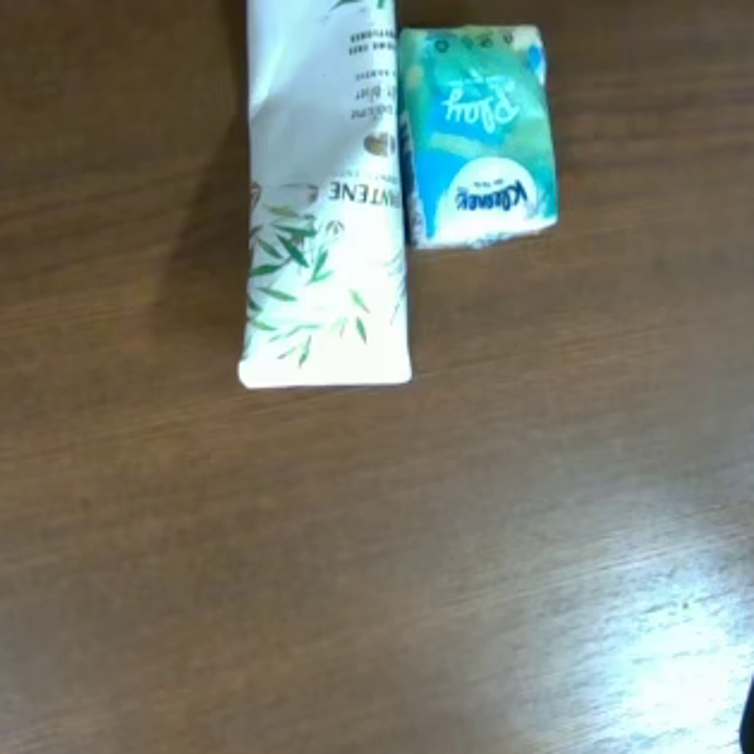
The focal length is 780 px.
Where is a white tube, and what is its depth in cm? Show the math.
Position in the image: (329, 235)
Opposite edges: (252, 193), (400, 193)
Size in the image = 400 - 252 = 148 px
True size: about 5.3 cm
Distance = focal length * true size / size in the image = 780 * 5.3 / 148 = 27.9 cm
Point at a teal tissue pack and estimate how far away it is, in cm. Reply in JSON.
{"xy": [477, 147], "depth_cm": 28.1}
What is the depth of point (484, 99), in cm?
27.9
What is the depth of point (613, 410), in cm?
33.7
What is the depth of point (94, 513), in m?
0.294
